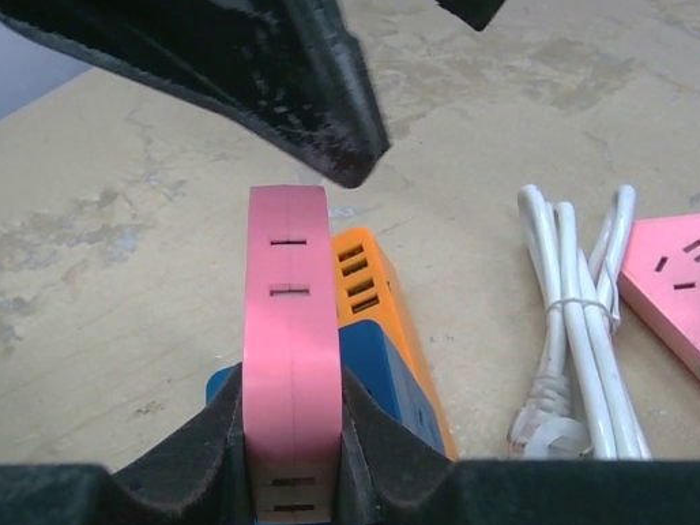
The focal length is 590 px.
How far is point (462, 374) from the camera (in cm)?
26.8
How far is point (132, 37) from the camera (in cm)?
10.7
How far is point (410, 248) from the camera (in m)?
0.324
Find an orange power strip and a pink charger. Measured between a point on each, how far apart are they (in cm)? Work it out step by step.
Orange power strip: pixel (369, 295), depth ~ 25.6 cm
Pink charger: pixel (293, 393), depth ~ 9.5 cm
Gap in the image plane ~ 3.3 cm
Depth gap = 25.6 - 9.5 = 16.1 cm
Distance = sqrt(gap in the image plane**2 + depth gap**2) = sqrt(3.3**2 + 16.1**2) = 16.4 cm
